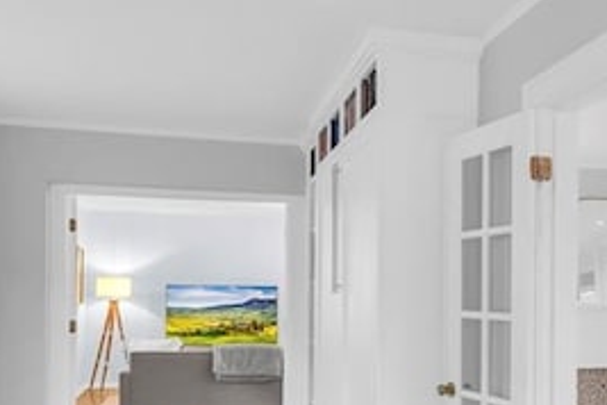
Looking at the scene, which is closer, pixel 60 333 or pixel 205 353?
pixel 60 333

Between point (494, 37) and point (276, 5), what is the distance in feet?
2.99

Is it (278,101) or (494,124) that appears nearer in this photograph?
(494,124)

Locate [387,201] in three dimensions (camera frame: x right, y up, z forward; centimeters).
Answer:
(37, 0, 316)

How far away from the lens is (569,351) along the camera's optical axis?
2.51 m

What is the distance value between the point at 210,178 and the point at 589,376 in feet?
11.1

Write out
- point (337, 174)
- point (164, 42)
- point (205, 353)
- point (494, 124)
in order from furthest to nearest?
point (205, 353) > point (337, 174) > point (164, 42) > point (494, 124)

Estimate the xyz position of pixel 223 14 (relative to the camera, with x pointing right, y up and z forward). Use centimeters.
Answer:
(-30, 75, 319)

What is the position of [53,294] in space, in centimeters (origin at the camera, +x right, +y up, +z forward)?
(-169, -66, 525)

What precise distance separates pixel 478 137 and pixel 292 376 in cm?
309

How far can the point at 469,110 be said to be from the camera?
324 cm

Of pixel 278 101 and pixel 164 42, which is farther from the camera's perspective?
pixel 278 101

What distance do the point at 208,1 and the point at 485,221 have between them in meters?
1.39

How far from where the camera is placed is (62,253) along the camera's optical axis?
5356 mm

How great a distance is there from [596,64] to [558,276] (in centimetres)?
75

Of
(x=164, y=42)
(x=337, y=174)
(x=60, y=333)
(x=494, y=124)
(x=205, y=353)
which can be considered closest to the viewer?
(x=494, y=124)

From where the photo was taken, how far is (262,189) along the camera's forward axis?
5503 mm

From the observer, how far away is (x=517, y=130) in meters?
2.66

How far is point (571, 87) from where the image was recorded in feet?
8.00

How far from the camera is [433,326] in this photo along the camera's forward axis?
10.3ft

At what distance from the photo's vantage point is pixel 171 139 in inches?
216

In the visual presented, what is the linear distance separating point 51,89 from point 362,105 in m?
1.95

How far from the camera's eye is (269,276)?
34.0 ft
